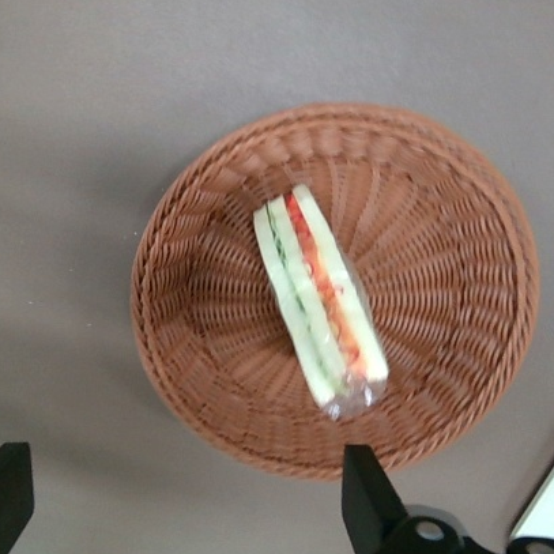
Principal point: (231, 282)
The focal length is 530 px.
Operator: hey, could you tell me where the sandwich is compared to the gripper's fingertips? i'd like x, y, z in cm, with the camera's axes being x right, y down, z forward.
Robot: (7.0, -3.7, 17.8)
